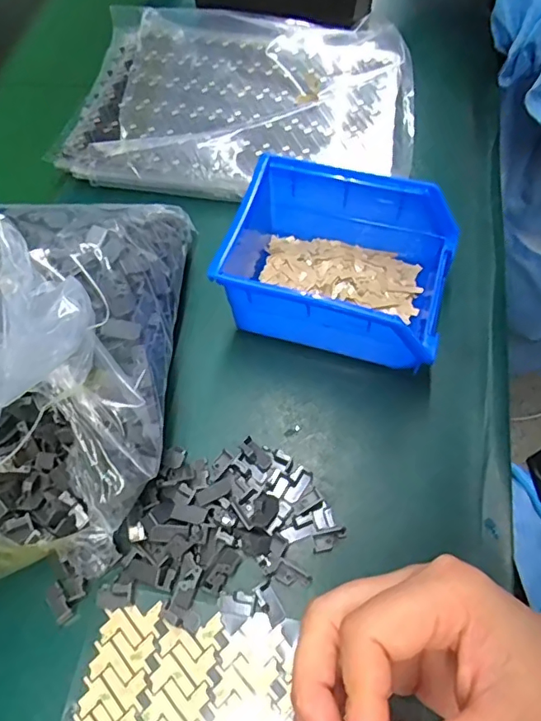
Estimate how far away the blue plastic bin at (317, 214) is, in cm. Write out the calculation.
Edges: (223, 239), (445, 282)
True span ≈ 15.0 cm
Apparent span = √((445 − 223)² + (282 − 239)²) = 226 px
Focal length ≈ 520 px
Depth = focal length × true span ÷ apparent span = 520 × 15.0 ÷ 226 = 34.5 cm
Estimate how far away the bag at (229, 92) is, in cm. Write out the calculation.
Edges: (53, 145), (412, 166)
True span ≈ 31.5 cm
Apparent span = √((412 − 53)² + (166 − 145)²) = 360 px
Depth = focal length × true span ÷ apparent span = 520 × 31.5 ÷ 360 = 45.5 cm
